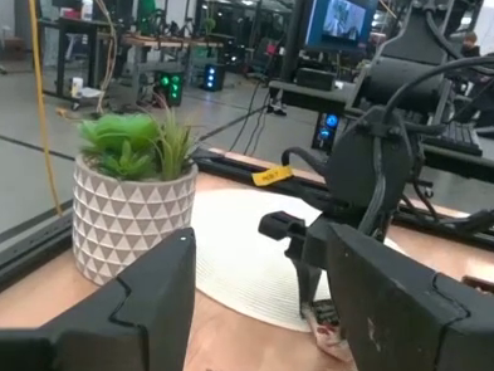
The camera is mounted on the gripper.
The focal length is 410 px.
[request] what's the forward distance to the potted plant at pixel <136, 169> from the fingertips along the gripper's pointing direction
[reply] 11.0 inches
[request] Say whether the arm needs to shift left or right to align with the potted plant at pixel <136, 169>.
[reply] Left
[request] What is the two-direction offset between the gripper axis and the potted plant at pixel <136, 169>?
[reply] Left: 3.7 inches / down: 3.3 inches
